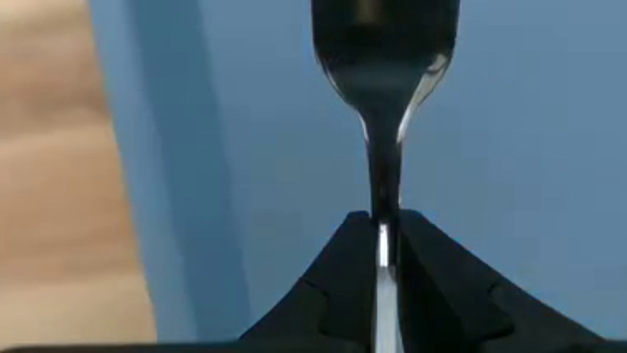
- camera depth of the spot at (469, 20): 13.7cm
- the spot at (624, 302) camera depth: 15.5cm
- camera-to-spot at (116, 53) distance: 14.1cm
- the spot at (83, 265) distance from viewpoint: 15.7cm
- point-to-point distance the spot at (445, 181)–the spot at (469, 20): 4.3cm
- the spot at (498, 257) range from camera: 15.2cm
